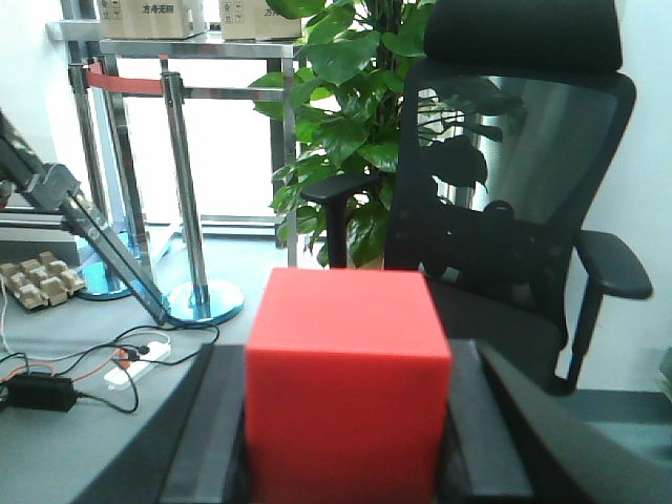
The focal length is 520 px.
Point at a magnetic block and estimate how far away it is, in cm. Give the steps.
Location: (349, 357)
Edges: (247, 386), (446, 386)
Apparent size = 446 − 247 = 199 px
Physical size ≈ 3.0 cm
Distance = focal length × physical size ÷ apparent size = 520 × 3.0 ÷ 199 = 7.8 cm
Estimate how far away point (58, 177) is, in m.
1.165
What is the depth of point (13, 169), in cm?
103.2
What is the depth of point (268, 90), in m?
1.621
